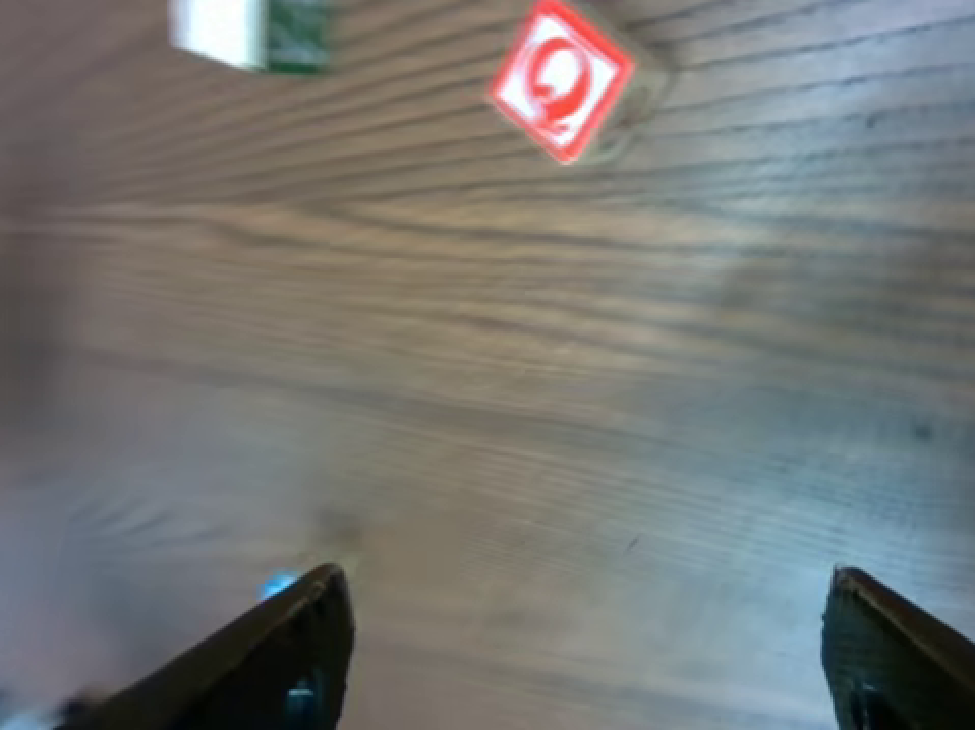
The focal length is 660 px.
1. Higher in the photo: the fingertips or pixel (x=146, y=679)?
the fingertips
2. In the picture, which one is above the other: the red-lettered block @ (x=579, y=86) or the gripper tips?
the red-lettered block @ (x=579, y=86)
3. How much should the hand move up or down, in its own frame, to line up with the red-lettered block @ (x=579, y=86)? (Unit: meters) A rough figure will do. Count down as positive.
-0.07
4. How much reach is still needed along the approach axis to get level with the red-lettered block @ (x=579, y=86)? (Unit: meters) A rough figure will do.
0.10
